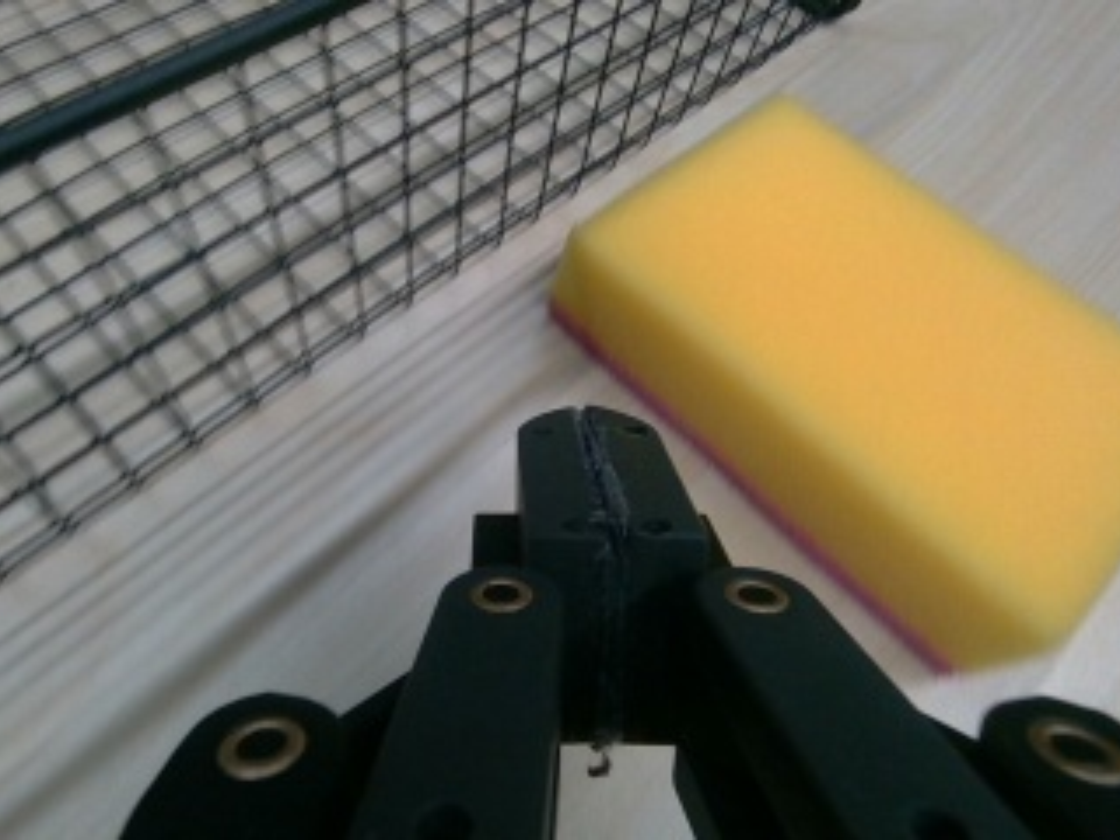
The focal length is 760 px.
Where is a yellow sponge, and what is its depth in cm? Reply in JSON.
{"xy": [943, 418], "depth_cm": 13.4}
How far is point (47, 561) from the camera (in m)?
0.138
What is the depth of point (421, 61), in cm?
20.9
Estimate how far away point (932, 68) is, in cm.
23.0
